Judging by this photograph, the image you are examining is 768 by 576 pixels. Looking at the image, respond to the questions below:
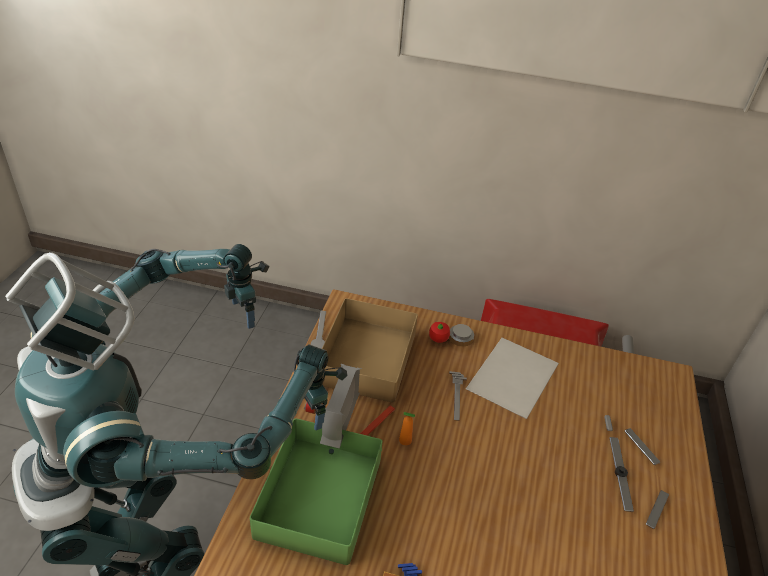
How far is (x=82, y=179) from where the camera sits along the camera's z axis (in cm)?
328.6

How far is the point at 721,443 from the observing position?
285.9cm

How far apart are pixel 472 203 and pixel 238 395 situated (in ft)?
4.51

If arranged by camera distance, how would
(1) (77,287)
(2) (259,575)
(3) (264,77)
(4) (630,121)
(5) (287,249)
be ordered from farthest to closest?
1. (5) (287,249)
2. (3) (264,77)
3. (4) (630,121)
4. (2) (259,575)
5. (1) (77,287)

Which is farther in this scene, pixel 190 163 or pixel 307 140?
pixel 190 163

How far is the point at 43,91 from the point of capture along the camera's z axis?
3.01 m

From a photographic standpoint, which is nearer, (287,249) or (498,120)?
(498,120)

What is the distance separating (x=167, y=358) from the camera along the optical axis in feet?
10.31

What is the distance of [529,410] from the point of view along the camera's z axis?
2.11 metres

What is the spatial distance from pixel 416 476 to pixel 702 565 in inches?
31.52

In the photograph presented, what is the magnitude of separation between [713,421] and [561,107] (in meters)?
1.64

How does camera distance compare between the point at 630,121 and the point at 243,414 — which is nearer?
the point at 630,121

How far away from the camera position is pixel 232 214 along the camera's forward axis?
3192 millimetres

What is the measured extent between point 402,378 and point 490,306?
0.94 m

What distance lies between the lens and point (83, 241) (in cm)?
356.3

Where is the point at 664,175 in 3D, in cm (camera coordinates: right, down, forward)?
(109.9, -44.1, 254.7)

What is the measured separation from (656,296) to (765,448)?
0.74 m

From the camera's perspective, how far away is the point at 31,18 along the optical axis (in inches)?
109.77

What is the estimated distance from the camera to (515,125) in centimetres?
256.6

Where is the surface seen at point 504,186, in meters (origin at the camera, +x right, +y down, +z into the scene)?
(0.509, -0.428, 2.743)

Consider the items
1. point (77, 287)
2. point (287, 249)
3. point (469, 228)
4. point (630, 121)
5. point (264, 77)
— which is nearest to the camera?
point (77, 287)

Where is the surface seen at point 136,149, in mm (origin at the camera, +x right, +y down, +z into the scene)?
(-1176, -658, 3087)

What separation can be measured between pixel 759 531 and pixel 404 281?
179.0 centimetres
